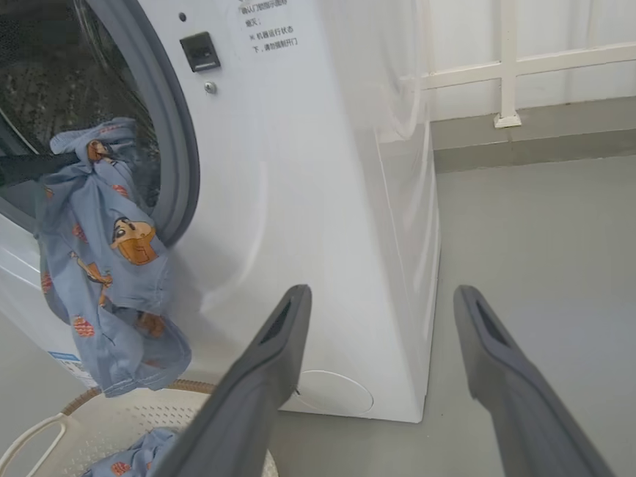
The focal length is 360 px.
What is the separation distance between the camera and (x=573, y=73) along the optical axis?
2.643 ft

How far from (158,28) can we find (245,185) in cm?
11.2

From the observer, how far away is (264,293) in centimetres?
33.4

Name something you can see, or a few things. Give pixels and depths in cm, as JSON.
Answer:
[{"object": "white railing", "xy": [563, 55], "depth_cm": 73.2}, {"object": "round filter cap", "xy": [334, 392], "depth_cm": 41.6}]

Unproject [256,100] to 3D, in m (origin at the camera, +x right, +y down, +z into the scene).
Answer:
(-0.037, -0.084, 0.226)

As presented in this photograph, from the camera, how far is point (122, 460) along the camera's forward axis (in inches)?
17.50

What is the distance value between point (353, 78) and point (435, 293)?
419 mm

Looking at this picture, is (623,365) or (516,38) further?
(516,38)

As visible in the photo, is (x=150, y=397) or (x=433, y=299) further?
(x=433, y=299)

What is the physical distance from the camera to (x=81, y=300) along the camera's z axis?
335mm

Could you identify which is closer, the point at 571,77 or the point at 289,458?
the point at 289,458

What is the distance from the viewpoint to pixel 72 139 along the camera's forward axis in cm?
36.0

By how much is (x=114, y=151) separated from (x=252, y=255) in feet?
0.545

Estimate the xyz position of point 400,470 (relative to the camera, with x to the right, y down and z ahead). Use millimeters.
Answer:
(92, 261, 393)

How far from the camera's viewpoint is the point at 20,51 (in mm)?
486

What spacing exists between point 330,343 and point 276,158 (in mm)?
194

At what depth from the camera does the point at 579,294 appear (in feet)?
1.597

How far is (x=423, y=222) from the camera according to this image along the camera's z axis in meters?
0.452
